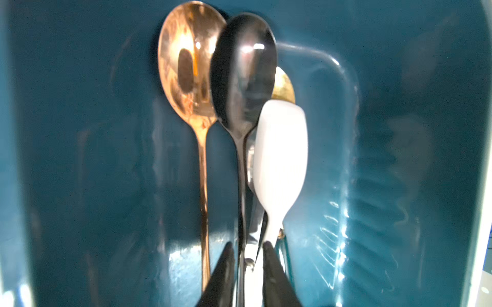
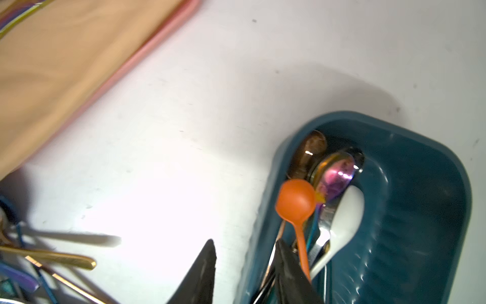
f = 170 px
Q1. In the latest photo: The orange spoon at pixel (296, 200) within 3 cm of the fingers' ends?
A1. No.

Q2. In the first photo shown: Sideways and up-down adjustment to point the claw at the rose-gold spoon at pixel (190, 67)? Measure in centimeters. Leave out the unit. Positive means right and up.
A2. -2.9, 8.5

